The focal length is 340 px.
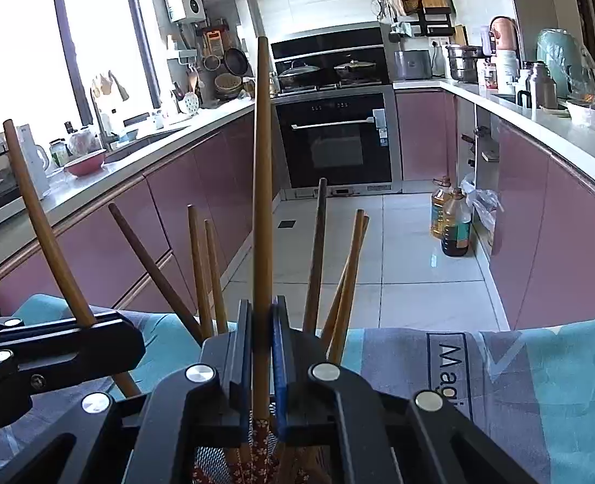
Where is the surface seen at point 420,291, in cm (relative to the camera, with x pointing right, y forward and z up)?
(56.1, 143.3, -22.7)

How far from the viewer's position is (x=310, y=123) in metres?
2.19

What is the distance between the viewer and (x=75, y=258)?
30.01 inches

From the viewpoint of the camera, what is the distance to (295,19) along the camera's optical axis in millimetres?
2267

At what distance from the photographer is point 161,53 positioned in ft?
6.21

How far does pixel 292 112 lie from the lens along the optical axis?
85.68 inches

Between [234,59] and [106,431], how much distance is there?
287.8 cm

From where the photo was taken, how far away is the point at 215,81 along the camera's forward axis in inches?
95.71

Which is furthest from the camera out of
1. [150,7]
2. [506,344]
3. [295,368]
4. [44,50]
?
[150,7]

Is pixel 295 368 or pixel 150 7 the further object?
pixel 150 7

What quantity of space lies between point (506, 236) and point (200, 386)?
4.277ft

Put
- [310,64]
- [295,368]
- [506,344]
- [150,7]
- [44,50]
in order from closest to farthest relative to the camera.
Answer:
1. [295,368]
2. [506,344]
3. [44,50]
4. [150,7]
5. [310,64]

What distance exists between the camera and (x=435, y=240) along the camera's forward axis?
1753 millimetres

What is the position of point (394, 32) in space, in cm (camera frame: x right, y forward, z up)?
(80.1, 213.9, 159.6)

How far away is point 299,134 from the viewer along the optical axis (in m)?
2.25

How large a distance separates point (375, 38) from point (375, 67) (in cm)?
31.3

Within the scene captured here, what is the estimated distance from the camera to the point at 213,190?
1566mm

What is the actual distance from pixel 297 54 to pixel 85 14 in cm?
159.6

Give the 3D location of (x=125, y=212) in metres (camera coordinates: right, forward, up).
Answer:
(-0.546, 0.958, 0.091)

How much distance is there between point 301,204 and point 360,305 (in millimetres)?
1161

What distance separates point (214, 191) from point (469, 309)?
1299 mm

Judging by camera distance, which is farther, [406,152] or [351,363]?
[406,152]

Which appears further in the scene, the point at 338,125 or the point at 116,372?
the point at 338,125
